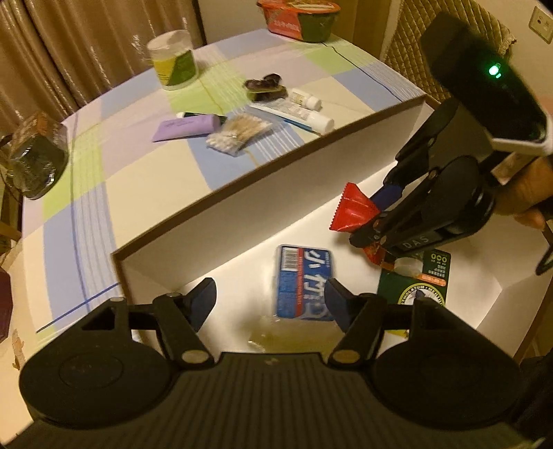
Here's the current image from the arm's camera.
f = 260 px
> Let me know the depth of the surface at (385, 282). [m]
It's 0.24m away.
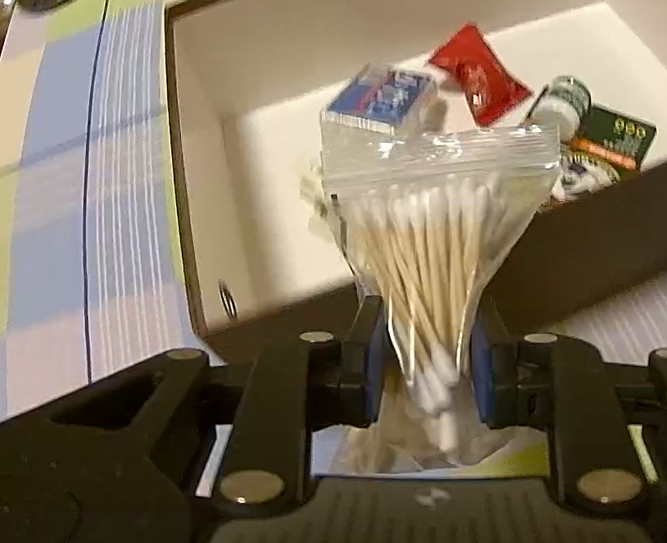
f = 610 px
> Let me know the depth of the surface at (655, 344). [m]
It's 0.30m away.
